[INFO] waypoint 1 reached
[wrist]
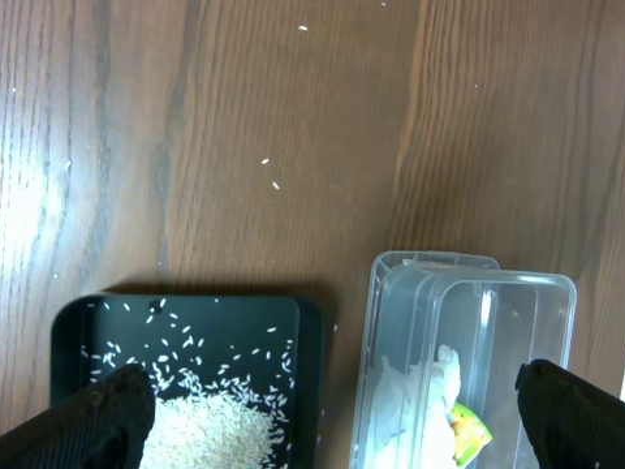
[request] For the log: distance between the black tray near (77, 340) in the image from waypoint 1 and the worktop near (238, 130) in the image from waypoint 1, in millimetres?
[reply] 200 mm
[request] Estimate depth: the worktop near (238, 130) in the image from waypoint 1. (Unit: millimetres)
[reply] 343 mm
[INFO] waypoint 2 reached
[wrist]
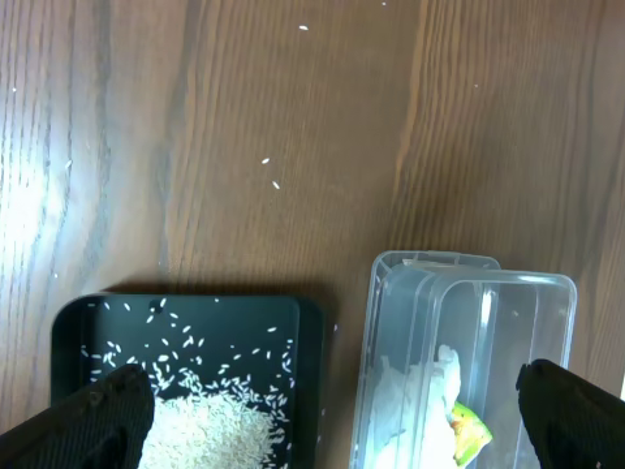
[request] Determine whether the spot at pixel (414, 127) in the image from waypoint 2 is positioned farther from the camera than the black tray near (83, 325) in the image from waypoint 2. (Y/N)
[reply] Y
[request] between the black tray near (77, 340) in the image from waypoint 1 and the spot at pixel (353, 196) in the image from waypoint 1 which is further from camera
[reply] the spot at pixel (353, 196) in the image from waypoint 1
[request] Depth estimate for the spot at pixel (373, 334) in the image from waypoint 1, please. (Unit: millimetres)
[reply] 388 mm
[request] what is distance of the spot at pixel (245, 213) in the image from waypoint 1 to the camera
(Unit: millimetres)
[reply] 351 mm
